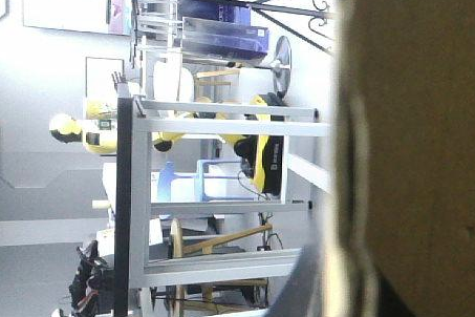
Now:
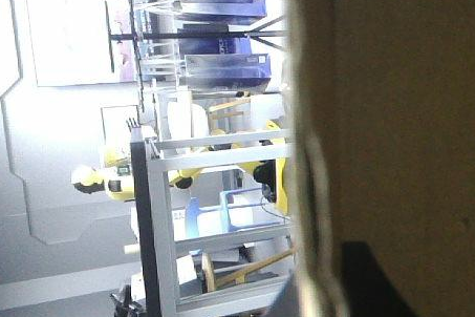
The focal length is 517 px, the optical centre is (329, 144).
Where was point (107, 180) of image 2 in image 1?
[85, 131]
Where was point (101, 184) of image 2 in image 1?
[78, 135]
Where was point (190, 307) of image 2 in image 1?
[157, 270]
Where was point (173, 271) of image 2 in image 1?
[145, 232]
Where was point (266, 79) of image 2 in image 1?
[262, 53]
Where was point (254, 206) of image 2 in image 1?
[229, 179]
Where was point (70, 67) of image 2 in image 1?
[60, 12]
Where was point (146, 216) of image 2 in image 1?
[125, 174]
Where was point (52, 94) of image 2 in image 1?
[38, 37]
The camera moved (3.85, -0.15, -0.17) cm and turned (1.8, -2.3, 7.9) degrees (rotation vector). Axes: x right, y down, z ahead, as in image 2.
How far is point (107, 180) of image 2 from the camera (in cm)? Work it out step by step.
In image 1: (85, 131)
Lens distortion: small
With the camera's turn undone = (85, 131) rotated by (-1.8, 2.3, -7.9) degrees = (111, 179)
Parallax in x = 111 − 107 = 4 px, too small to triangulate
Depth by eye ≈ 351.0 cm
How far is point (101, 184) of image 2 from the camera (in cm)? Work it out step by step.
In image 1: (78, 135)
Lens distortion: small
With the camera's turn undone = (78, 135) rotated by (-1.8, 2.3, -7.9) degrees = (105, 184)
Parallax in x = 105 − 101 = 4 px, too small to triangulate
Depth by eye ≈ 359.5 cm
